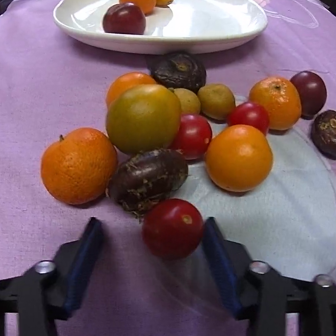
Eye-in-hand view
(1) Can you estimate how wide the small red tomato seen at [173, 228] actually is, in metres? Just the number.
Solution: 0.029
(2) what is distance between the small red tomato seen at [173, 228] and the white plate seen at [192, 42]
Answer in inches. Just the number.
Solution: 5.6
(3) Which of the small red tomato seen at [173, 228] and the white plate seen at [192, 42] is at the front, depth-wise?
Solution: small red tomato
